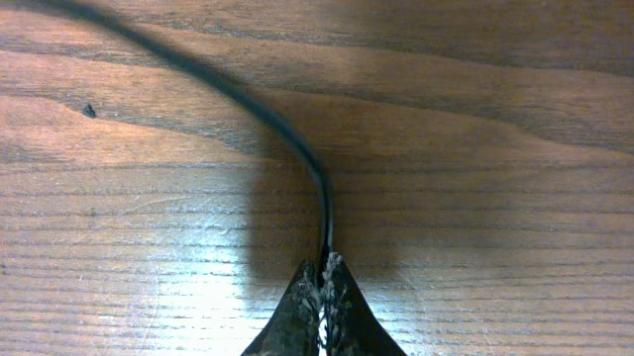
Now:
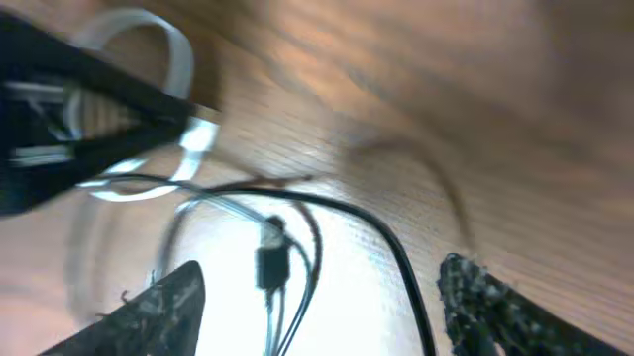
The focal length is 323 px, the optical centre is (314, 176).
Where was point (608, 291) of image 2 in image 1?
[535, 268]
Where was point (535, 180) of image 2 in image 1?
[391, 158]
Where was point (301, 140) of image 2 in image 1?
[53, 226]
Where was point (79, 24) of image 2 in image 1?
out of view
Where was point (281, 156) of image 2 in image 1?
[36, 260]
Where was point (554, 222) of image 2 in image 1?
[438, 206]
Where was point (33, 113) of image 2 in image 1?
moved
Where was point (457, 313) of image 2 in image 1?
on the gripper
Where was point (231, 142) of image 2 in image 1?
out of view
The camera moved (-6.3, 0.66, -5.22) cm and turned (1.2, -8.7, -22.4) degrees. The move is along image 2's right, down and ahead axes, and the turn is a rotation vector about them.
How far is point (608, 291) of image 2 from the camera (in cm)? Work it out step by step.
Match in image 1: (535, 268)
Lens distortion: small
Without the rotation = (535, 268) rotated by (-1.2, 8.7, 22.4) degrees = (554, 384)
Parallax in y = 384 - 291 = 93 px
Pixels from centre = 384 - 176 = 208 px
Depth = (focal length * move down - pixels from centre * move ahead) / parallax = (323 * 0.66 - 208 * (-5.22)) / 93 = (213.18 - (-1085.76)) / 93 = 1298.94 / 93 = 14.0 cm
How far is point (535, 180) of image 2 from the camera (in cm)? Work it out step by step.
Match in image 1: (391, 158)
Lens distortion: small
Without the rotation = (391, 158) rotated by (-1.2, 8.7, 22.4) degrees = (444, 206)
Parallax in x = 444 - 535 = -91 px
Pixels from centre = 444 - 314 = 130 px
Depth = (focal length * move right - pixels from centre * move ahead) / parallax = (323 * (-6.3) - 130 * (-5.22)) / (-91) = (-2034.9 - (-678.6)) / (-91) = -1356.3 / (-91) = 14.9 cm
